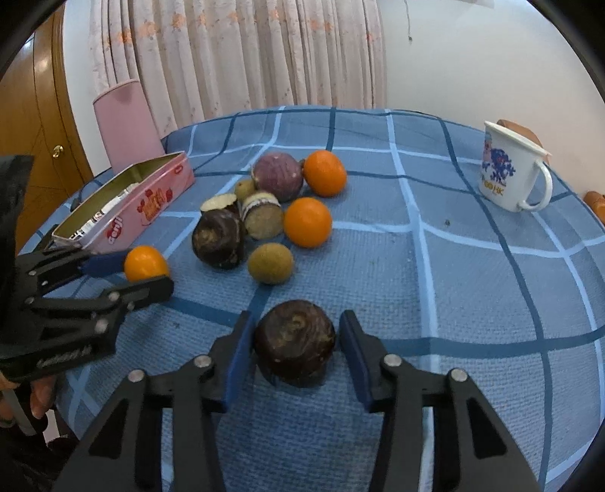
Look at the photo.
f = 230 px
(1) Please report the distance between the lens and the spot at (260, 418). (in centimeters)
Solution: 9.1 centimeters.
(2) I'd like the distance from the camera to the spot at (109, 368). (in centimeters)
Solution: 10.7 centimeters.
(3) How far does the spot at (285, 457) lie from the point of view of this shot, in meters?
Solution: 0.076 meters.
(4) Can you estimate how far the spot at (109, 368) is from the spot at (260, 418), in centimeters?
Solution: 11.1 centimeters.
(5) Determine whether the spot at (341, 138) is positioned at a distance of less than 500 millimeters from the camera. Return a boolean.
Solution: True
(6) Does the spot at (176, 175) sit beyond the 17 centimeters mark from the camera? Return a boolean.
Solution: True
